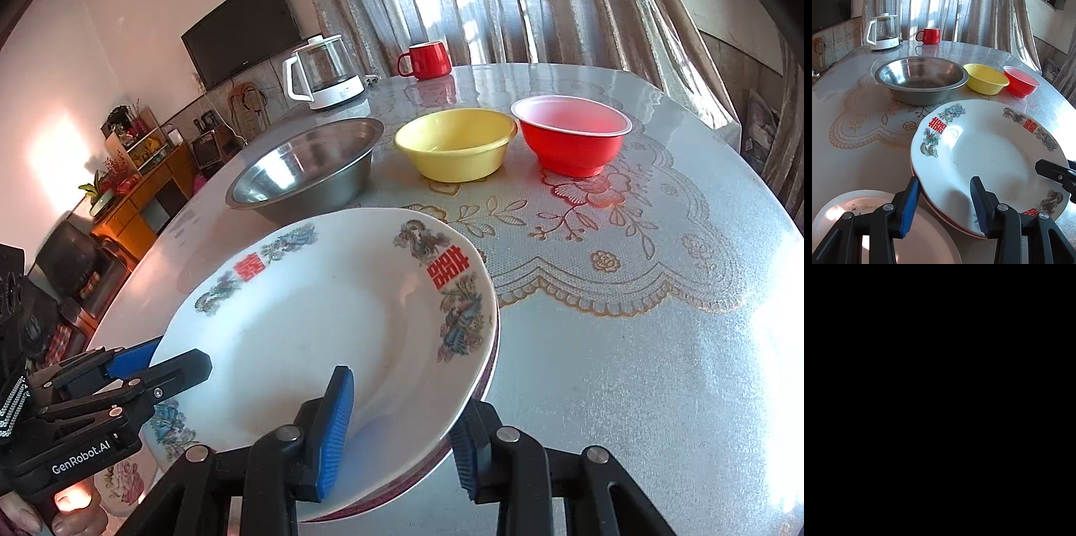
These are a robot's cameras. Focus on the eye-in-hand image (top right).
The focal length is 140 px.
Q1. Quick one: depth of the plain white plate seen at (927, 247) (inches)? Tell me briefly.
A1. Its depth is about 3.8 inches.

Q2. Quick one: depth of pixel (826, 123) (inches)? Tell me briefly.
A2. Its depth is about 7.9 inches.

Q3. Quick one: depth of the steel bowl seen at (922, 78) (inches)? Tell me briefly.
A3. Its depth is about 11.6 inches.

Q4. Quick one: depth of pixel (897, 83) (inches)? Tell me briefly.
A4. Its depth is about 10.5 inches.

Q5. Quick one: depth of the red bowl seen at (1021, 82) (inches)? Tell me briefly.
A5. Its depth is about 11.5 inches.

